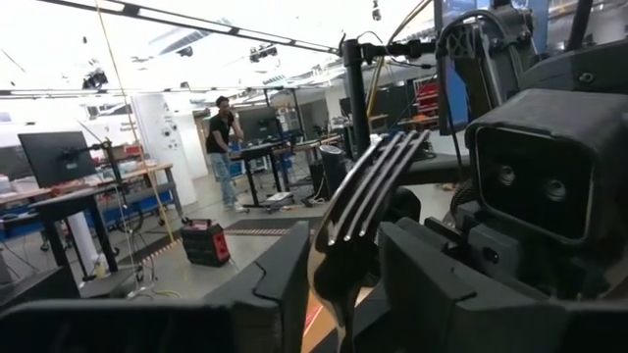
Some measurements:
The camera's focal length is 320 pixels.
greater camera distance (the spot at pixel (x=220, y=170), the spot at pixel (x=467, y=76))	The spot at pixel (x=220, y=170).
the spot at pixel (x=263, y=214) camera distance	15 ft.
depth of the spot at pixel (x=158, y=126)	16 ft.
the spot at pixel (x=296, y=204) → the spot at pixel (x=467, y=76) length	14 ft.
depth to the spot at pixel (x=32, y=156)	8 ft.
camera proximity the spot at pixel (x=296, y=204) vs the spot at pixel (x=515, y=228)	The spot at pixel (x=515, y=228).
